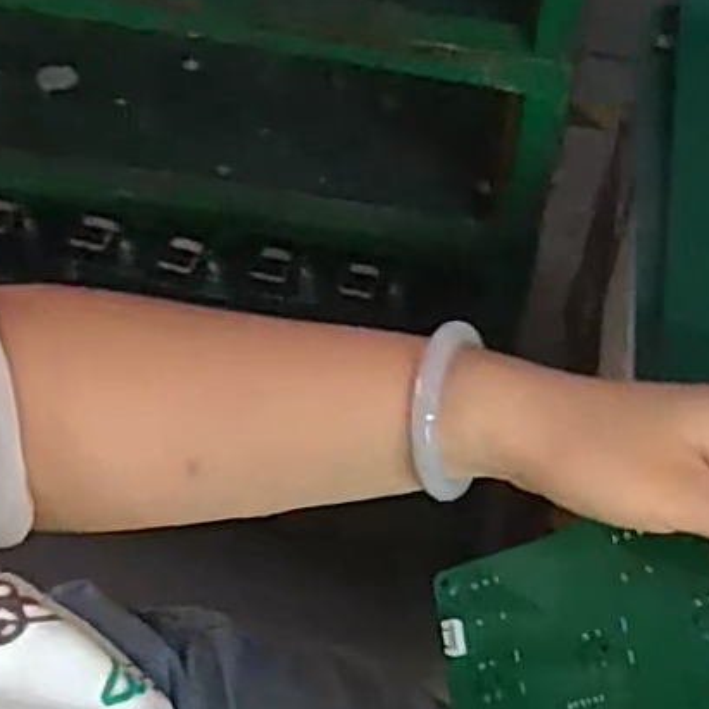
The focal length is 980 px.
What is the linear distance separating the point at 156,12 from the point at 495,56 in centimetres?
14.8

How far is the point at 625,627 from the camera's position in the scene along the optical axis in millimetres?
333

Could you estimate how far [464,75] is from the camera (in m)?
0.460

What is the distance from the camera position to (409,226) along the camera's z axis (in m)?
0.574

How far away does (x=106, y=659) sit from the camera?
0.926 ft

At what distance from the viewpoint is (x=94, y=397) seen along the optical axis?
0.366 m

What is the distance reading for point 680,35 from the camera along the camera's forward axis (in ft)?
1.591

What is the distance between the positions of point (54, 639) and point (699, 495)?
194mm

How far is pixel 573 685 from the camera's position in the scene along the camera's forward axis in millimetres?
335

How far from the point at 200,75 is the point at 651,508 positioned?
1.446 feet

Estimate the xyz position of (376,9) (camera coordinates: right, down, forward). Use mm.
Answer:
(14, -146, 460)

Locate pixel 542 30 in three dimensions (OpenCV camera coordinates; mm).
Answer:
(82, -135, 437)

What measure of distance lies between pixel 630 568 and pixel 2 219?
421mm

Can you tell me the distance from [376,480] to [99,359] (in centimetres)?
10.5

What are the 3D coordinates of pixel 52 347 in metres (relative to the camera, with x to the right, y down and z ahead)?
(-0.104, 0.001, 0.375)

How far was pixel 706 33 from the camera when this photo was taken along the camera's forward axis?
0.483 meters

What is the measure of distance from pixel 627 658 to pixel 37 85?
0.501 metres

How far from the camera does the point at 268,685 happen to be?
0.501 meters
